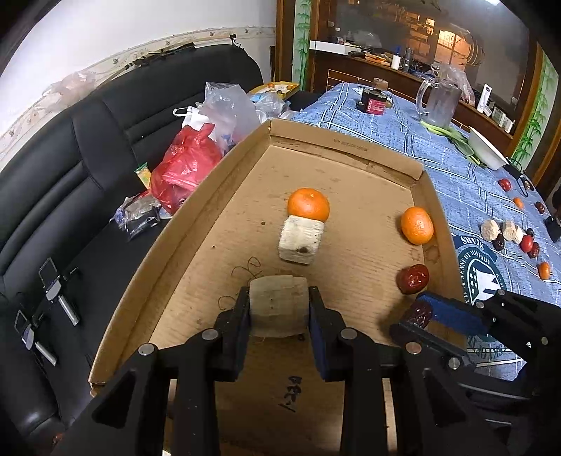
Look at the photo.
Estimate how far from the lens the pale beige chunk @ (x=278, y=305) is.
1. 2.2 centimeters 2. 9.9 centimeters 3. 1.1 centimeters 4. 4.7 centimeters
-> 2.
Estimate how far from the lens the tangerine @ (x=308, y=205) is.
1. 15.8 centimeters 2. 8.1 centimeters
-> 1.
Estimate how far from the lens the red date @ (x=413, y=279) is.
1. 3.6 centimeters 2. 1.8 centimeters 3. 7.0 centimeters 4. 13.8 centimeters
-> 4.
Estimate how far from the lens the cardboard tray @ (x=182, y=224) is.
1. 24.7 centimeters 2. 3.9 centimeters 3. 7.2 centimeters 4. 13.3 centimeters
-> 4.
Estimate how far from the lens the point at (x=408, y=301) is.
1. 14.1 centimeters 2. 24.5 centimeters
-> 1.
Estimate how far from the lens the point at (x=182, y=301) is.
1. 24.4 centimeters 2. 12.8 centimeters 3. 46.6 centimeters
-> 2.
